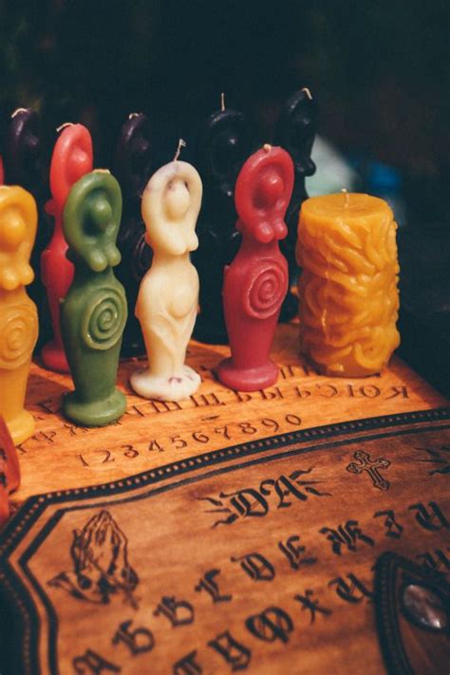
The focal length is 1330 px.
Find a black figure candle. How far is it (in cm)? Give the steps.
Position in the image: (216, 214)
Edge pixels: (209, 341), (222, 98)
Size in the image = √((222 - 209)² + (341 - 98)²) = 243 px
Real size ≈ 12.5 cm
Distance from the camera = focal length × real size / size in the image = 1330 × 12.5 / 243 = 68.4 cm
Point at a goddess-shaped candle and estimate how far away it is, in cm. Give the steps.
Position in the image: (170, 282)
Edge pixels: (164, 400), (178, 151)
Size in the image = √((178 - 164)² + (400 - 151)²) = 249 px
Real size ≈ 12.0 cm
Distance from the camera = focal length × real size / size in the image = 1330 × 12.0 / 249 = 64.1 cm
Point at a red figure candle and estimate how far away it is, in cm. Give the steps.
Position in the image: (257, 271)
Edge pixels: (244, 390), (269, 145)
Size in the image = √((269 - 244)² + (390 - 145)²) = 246 px
Real size ≈ 12.2 cm
Distance from the camera = focal length × real size / size in the image = 1330 × 12.2 / 246 = 66.0 cm
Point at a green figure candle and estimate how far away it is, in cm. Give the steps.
Position in the image: (93, 301)
Edge pixels: (93, 172), (93, 424)
Size in the image = 424 - 172 = 252 px
Real size ≈ 11.7 cm
Distance from the camera = focal length × real size / size in the image = 1330 × 11.7 / 252 = 61.7 cm
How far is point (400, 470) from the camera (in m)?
0.62
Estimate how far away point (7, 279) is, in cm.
58.7
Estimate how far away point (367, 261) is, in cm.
66.8
